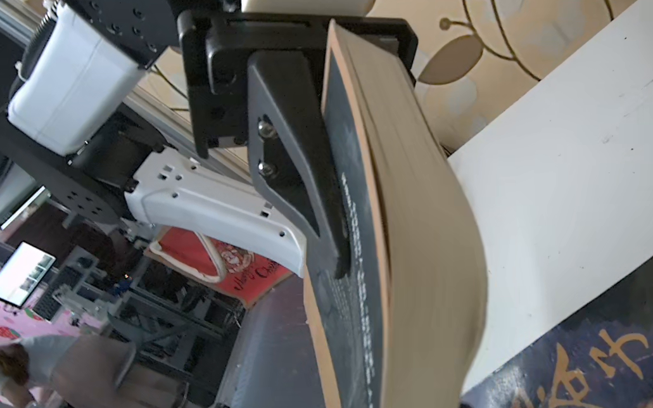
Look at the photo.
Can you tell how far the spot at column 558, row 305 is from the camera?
about 0.353 metres
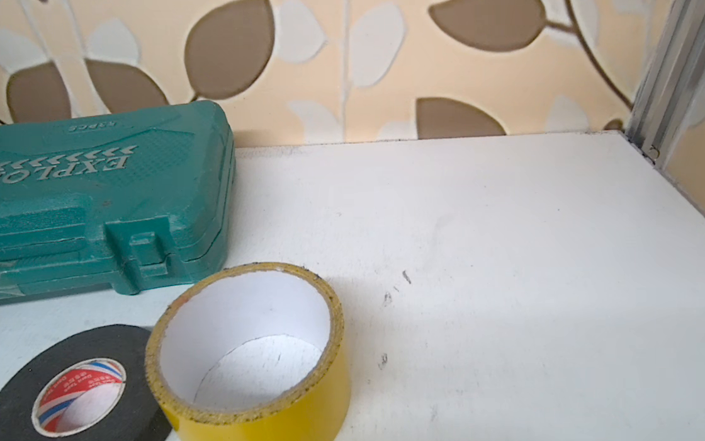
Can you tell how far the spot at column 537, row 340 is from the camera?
about 0.248 metres
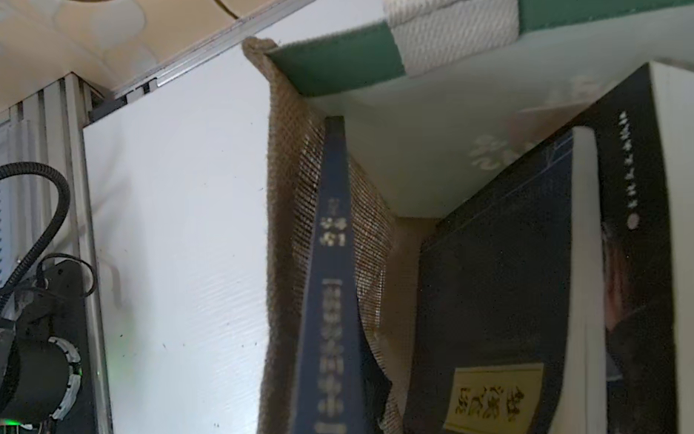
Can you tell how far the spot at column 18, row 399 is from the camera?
about 0.365 metres
